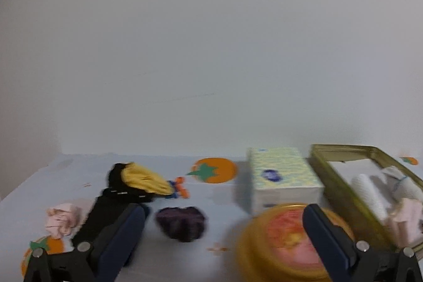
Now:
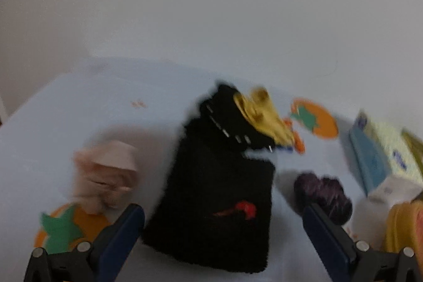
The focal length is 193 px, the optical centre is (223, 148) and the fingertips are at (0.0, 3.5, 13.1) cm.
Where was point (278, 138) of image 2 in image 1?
[152, 189]
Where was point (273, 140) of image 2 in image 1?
[146, 191]
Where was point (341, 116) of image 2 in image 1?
[246, 160]
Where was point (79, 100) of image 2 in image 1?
[52, 185]
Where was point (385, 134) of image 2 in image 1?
[262, 159]
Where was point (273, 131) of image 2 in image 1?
[145, 186]
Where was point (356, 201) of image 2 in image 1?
[233, 221]
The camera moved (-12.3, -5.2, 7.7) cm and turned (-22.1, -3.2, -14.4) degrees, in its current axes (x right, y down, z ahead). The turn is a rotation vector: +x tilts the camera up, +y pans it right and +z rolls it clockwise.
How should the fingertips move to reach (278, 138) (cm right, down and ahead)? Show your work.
Same point in image 1: (152, 189)
Lens distortion: too large to triangulate
Depth ~ 14.7 cm
Right of the camera = (x - centre x) * depth / focal length = (278 - 223) * 14.7 / 193 = 4.2 cm
Down from the camera = (y - centre y) * depth / focal length = (138 - 148) * 14.7 / 193 = -0.8 cm
Offset = (right, down, depth) - fingertips = (4.2, -0.8, 14.7) - (0.0, 3.5, 13.1) = (4.2, -4.3, 1.6) cm
Between the fingers? no
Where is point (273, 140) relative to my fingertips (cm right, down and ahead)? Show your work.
Same point in image 1: (146, 191)
Lens distortion: too large to triangulate
Depth ~ 14.1 cm
Right of the camera = (x - centre x) * depth / focal length = (273 - 223) * 14.1 / 193 = 3.7 cm
Down from the camera = (y - centre y) * depth / focal length = (140 - 148) * 14.1 / 193 = -0.6 cm
Offset = (right, down, depth) - fingertips = (3.7, -0.6, 14.1) - (0.0, 3.5, 13.1) = (3.7, -4.1, 1.0) cm
Between the fingers? no
